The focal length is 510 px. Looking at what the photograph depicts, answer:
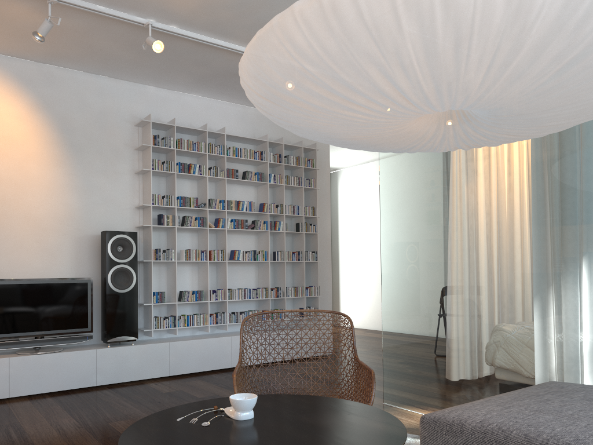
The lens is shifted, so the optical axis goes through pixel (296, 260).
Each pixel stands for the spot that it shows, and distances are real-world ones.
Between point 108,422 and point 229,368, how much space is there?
74.5 inches

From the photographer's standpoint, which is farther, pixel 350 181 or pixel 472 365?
pixel 350 181

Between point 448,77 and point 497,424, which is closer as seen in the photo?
point 448,77

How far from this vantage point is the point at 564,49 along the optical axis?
1288mm

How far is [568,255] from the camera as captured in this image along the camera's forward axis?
8.57 ft

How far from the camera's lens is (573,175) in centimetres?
259

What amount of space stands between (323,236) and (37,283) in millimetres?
3221

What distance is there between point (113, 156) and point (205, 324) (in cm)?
181

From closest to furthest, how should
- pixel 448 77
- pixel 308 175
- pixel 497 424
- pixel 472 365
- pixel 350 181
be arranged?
pixel 448 77 → pixel 497 424 → pixel 472 365 → pixel 308 175 → pixel 350 181

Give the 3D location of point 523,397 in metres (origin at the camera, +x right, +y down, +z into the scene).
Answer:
(0.90, 0.54, 2.04)

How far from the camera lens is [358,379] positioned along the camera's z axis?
2851 millimetres

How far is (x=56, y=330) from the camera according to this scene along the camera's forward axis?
427cm

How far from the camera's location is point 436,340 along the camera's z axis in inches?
129

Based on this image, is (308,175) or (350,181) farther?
(350,181)

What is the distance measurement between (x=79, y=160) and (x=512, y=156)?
361cm

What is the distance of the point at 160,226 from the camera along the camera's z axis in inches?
189

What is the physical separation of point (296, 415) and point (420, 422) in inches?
20.9

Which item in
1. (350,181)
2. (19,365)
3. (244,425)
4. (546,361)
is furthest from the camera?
(350,181)

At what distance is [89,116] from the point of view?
466cm

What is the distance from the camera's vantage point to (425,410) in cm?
335

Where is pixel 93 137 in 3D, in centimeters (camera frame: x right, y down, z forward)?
(-185, -113, 467)

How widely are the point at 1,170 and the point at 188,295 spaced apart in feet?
6.26

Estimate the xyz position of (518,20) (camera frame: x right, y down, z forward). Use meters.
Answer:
(0.51, -0.56, 1.19)
